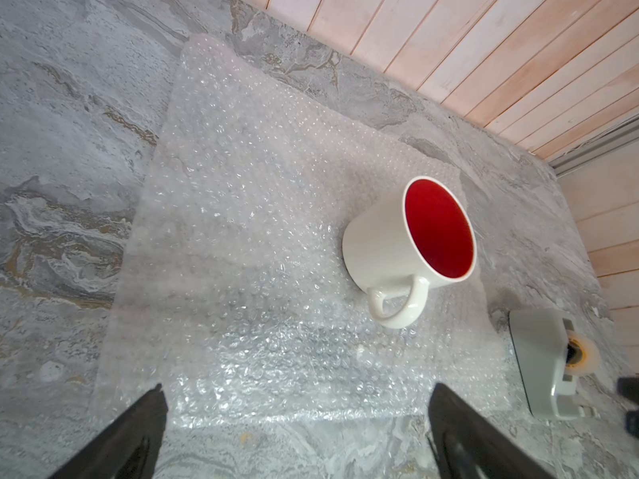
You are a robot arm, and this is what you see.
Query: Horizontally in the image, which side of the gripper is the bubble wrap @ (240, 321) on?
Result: left
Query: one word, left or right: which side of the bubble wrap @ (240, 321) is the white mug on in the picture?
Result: right
